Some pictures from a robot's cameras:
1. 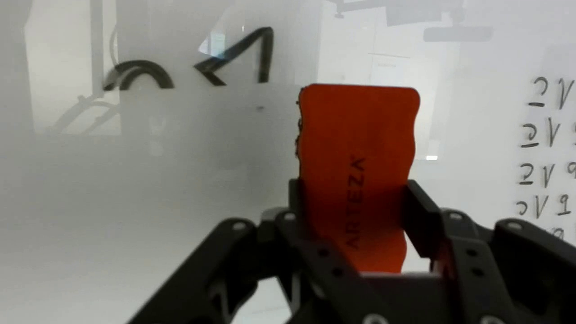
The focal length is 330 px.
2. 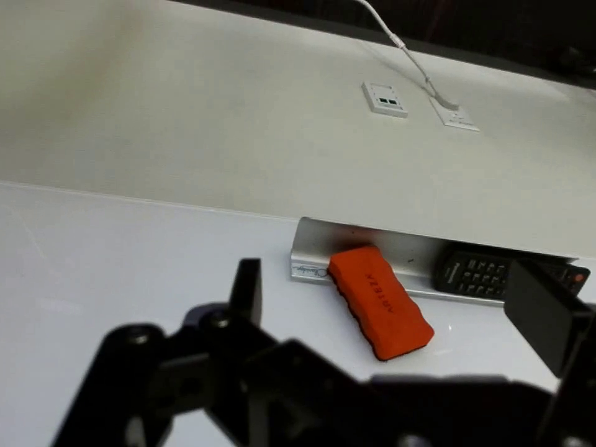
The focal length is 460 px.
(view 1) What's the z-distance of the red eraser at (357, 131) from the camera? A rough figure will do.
15 centimetres
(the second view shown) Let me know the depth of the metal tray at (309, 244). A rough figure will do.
46 centimetres
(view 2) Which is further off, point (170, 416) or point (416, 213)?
point (416, 213)
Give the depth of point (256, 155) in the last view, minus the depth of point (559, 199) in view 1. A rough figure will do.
31 centimetres
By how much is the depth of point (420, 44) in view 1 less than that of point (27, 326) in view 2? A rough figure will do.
12 centimetres
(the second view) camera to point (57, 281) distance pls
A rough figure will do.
40 centimetres
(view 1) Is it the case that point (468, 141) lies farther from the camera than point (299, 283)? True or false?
true
